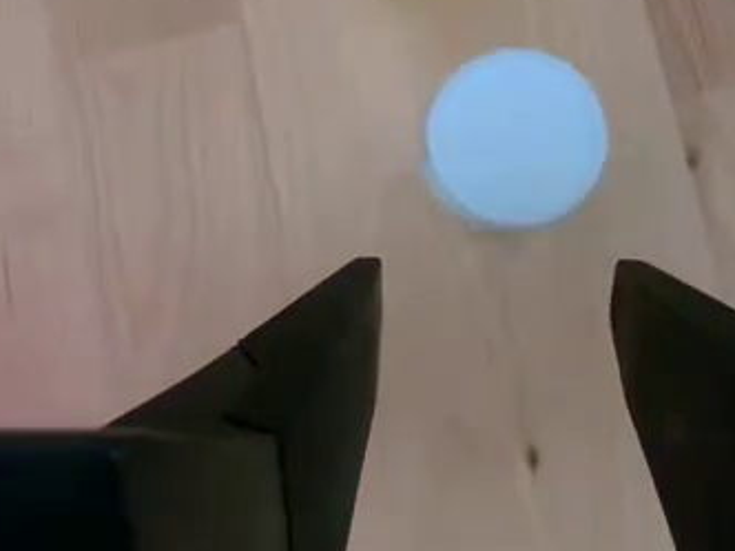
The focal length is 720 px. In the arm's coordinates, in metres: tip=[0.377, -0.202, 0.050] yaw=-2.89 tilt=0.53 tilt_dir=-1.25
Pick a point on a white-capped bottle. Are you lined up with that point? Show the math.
White-capped bottle: pixel (514, 138)
Going straight down, the gripper lands at: (487, 305)
Gap right in the image ≈ 0.002 m
Gap up in the image ≈ 0.023 m
Image right, in the arm's axes = (cos(yaw), sin(yaw)) = (cos(-2.89), sin(-2.89)) = (-0.969, -0.249)
Image up, in the arm's axes = (-sin(yaw), cos(yaw)) = (0.249, -0.969)
Move = gap right × image right + gap up × image up = 0.002 × (-0.969, -0.249) + 0.023 × (0.249, -0.969) = (0.004, -0.023) m
Goal = tip + move = (0.377, -0.202) + (0.004, -0.023) = (0.381, -0.225) m
Distance to move = √(0.004² + (-0.023)²) = 0.023 m
Lined up (within 0.02 m)? 0.023 ≥ 0.02, so no
